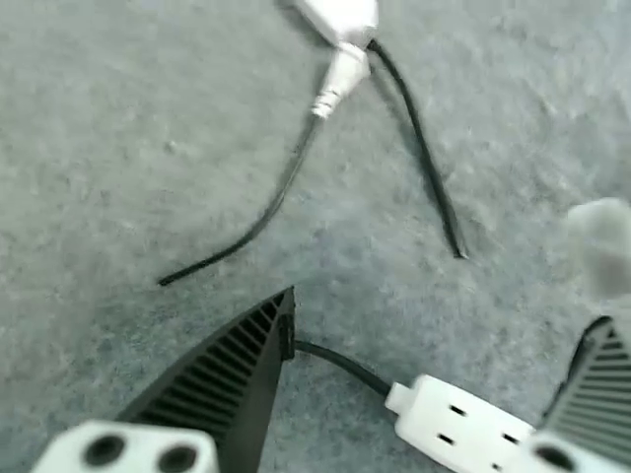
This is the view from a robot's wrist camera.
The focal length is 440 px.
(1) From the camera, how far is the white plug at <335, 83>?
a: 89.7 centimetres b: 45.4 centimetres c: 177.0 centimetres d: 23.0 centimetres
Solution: d
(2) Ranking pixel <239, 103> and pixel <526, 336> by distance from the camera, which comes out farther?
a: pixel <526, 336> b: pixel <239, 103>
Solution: b
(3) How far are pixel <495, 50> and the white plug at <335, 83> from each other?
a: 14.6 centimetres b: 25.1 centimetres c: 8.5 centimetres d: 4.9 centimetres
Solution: c
